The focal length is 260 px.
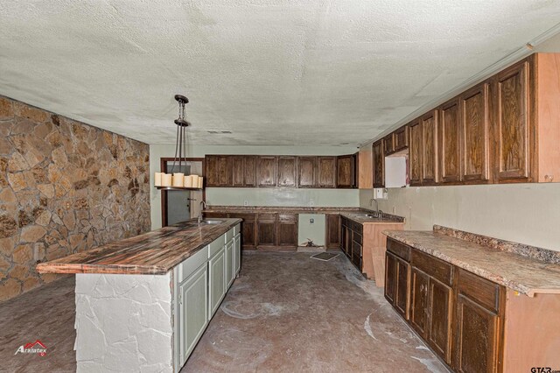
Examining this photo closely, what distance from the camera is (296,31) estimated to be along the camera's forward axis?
169 cm

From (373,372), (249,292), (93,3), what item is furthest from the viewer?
(249,292)

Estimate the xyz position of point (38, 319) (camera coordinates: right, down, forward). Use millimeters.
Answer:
(-2529, 1391, 2713)

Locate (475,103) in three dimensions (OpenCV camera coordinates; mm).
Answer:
(1573, -665, 2080)

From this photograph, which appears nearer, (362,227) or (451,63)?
(451,63)

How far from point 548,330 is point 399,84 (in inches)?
84.2

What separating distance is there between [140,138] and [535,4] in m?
5.90

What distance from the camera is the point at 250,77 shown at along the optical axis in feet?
7.82

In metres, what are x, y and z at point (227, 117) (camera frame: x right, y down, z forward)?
(-0.76, -0.99, 3.72)

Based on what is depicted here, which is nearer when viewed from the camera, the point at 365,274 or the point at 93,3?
the point at 93,3

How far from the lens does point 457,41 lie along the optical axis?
5.86 ft

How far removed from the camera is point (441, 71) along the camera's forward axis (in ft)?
7.36

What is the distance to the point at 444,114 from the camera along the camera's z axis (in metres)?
2.50

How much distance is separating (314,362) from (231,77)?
2.56 meters

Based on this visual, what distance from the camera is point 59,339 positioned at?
238 cm

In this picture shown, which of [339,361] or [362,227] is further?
[362,227]

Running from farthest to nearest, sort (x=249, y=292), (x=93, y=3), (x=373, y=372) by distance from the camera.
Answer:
1. (x=249, y=292)
2. (x=373, y=372)
3. (x=93, y=3)

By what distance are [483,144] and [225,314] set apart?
2.91m

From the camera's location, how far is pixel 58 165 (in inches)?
146

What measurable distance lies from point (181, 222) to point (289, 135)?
2470mm

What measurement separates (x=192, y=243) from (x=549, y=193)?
2700 millimetres

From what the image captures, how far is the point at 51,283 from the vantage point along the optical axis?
12.0 feet

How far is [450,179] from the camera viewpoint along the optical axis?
2.42 m
